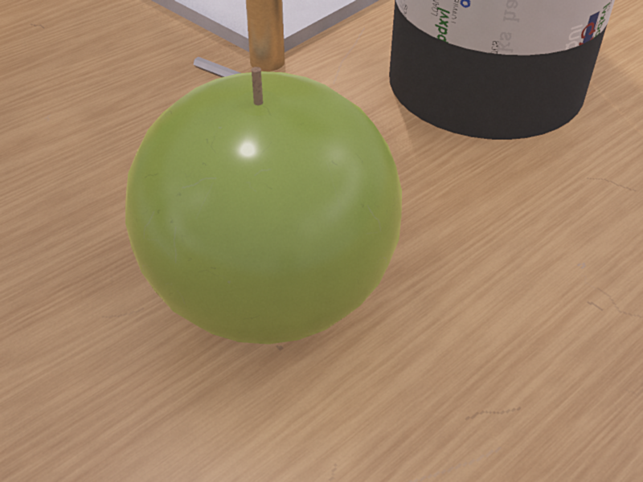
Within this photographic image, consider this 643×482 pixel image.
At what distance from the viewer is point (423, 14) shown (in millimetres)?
291

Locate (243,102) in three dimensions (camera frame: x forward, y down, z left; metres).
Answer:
(0.200, -0.037, 0.021)

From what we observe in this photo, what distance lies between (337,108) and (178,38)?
18.8cm

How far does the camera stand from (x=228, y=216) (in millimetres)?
187

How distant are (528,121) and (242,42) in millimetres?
140

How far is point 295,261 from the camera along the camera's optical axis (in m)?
0.190

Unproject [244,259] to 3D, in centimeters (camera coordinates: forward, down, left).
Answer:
(18.9, 0.5, 1.9)

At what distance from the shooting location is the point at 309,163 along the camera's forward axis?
0.191 meters

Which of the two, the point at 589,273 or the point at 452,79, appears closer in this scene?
the point at 589,273

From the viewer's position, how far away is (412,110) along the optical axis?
324 millimetres

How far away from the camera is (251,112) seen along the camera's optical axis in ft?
0.647

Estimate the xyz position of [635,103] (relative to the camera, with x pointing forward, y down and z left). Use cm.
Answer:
(33.1, -6.0, -13.8)

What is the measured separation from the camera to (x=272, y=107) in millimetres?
199

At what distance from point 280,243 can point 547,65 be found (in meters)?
0.155

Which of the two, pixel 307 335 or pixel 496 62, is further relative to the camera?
pixel 496 62

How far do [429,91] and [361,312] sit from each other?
110 millimetres

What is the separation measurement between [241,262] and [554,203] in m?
0.145

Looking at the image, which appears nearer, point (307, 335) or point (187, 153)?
point (187, 153)

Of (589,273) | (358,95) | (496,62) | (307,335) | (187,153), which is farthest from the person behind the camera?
(358,95)

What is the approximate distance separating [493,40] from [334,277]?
0.133 meters

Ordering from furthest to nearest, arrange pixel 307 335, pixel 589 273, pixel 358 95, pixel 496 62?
pixel 358 95 > pixel 496 62 > pixel 589 273 > pixel 307 335

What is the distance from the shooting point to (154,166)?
0.652ft

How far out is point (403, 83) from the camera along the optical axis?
32.3cm
